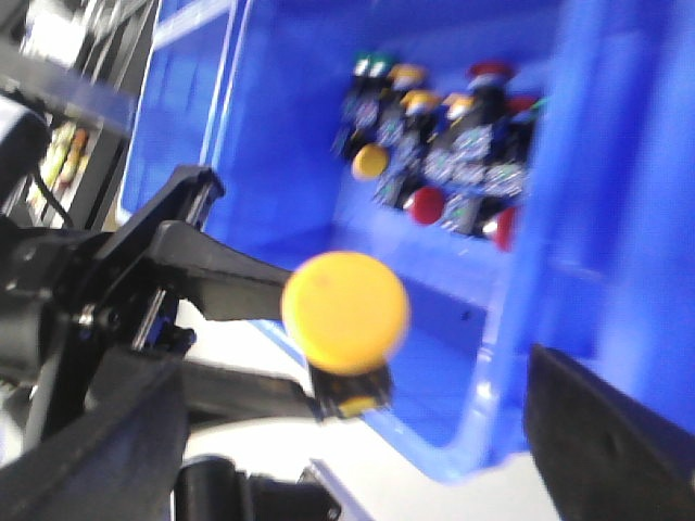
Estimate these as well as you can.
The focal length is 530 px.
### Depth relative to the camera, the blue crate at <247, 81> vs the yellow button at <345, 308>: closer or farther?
farther

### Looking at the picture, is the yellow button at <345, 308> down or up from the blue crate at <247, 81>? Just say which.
down

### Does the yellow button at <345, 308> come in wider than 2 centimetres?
Yes

